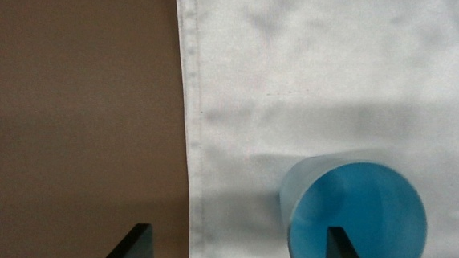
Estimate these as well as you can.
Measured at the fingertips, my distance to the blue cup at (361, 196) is 112 mm.
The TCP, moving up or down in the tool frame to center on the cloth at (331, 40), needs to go 119 mm up.
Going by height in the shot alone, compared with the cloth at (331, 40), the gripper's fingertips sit lower.
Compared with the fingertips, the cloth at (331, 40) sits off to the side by 65 mm to the right.
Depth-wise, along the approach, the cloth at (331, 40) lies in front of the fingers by 86 mm.
